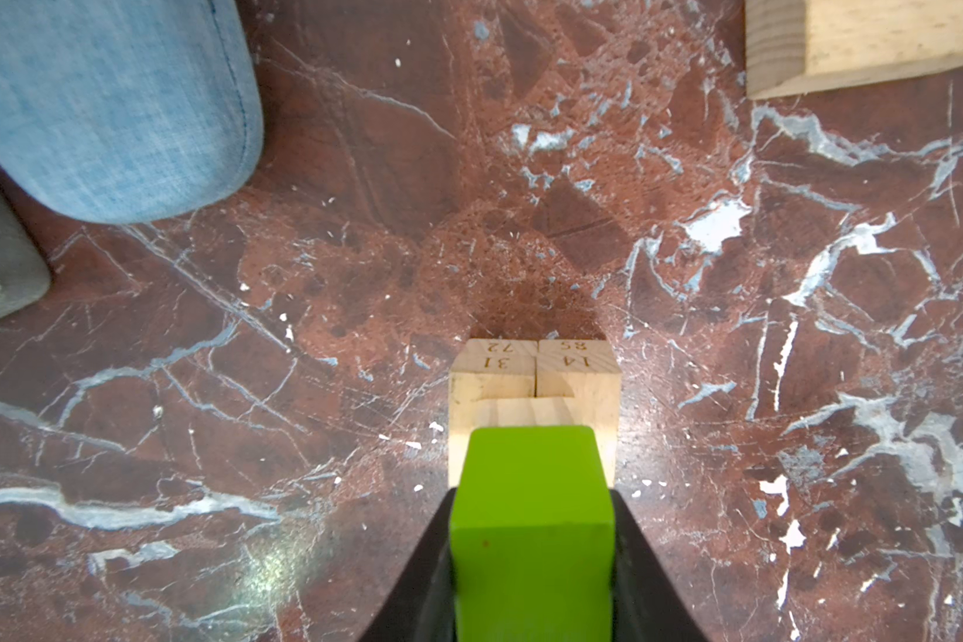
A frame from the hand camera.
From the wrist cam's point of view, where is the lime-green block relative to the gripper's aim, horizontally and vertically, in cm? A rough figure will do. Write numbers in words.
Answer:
left by zero centimetres and up by two centimetres
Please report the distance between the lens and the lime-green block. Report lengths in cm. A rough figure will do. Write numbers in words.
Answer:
seven centimetres
